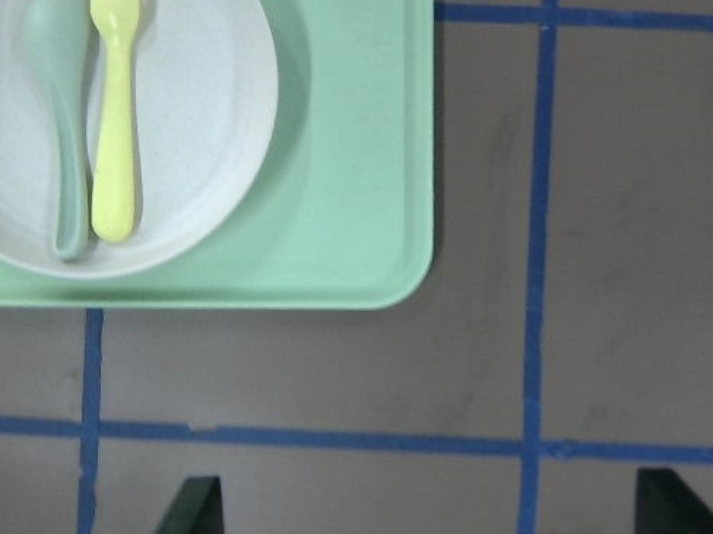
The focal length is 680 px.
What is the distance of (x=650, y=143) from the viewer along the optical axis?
1.207 ft

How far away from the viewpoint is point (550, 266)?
373mm

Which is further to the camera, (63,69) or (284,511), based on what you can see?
(284,511)

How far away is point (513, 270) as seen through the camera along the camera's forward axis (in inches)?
14.70

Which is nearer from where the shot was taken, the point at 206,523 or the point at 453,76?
the point at 206,523

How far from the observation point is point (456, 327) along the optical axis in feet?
1.233

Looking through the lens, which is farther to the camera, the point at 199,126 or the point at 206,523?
the point at 199,126

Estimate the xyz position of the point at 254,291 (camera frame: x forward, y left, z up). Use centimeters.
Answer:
(37.3, 5.5, -1.3)

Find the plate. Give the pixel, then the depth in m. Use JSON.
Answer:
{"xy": [211, 80], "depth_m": 0.367}

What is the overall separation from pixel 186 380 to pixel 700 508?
30.0 cm

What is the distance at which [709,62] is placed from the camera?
1.197 feet

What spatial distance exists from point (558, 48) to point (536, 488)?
24.4cm

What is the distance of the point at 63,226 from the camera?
14.45 inches

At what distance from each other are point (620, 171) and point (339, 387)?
0.196 meters

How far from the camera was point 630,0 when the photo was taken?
0.364m

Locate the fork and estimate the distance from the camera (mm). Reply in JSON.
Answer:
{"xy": [117, 113], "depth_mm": 363}

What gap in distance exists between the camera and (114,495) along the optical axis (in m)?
0.384

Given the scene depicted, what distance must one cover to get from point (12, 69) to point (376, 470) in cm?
29.7

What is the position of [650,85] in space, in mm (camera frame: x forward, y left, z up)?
(366, -162, 100)
